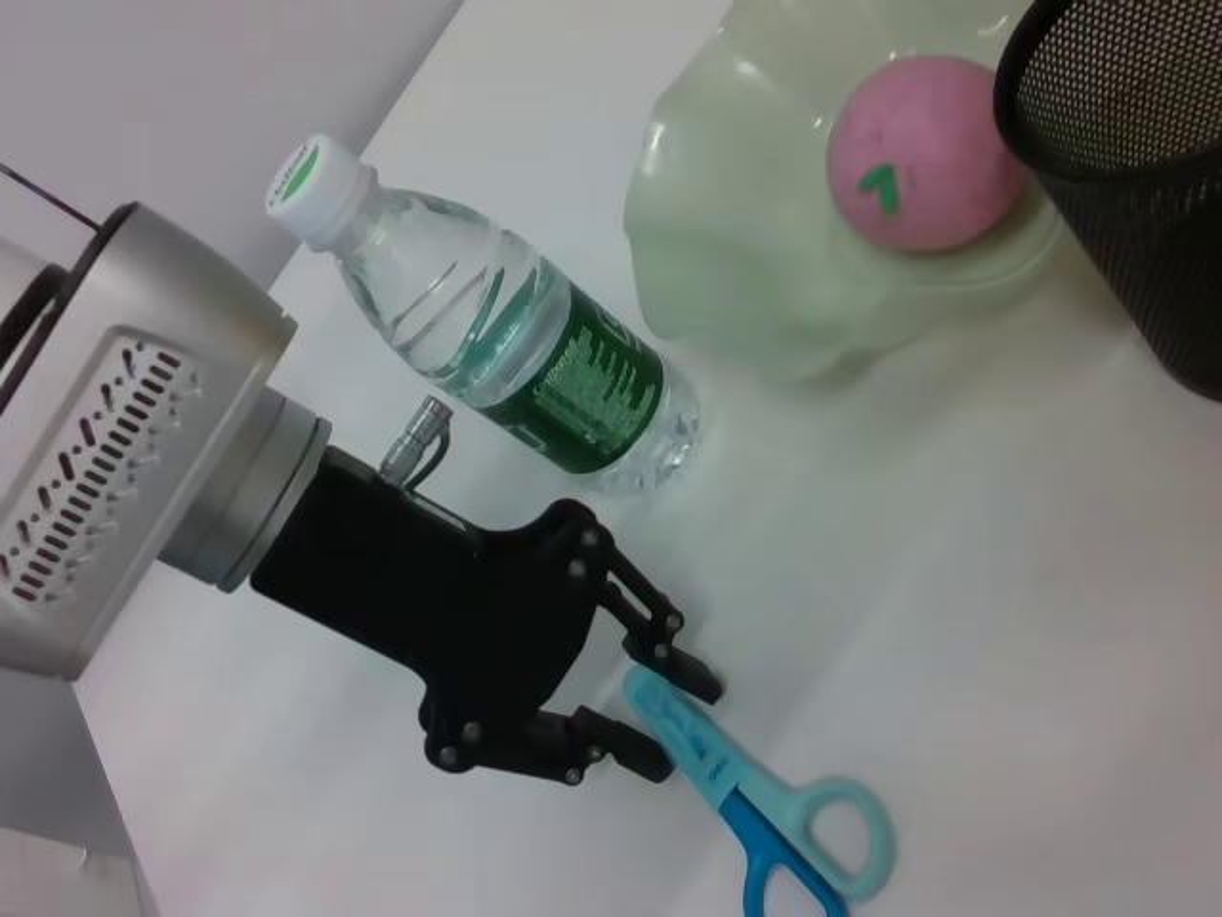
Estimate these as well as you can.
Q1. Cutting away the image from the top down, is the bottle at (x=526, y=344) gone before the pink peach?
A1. no

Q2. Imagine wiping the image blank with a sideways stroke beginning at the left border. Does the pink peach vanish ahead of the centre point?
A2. no

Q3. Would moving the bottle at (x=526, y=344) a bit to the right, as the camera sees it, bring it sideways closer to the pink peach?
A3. yes

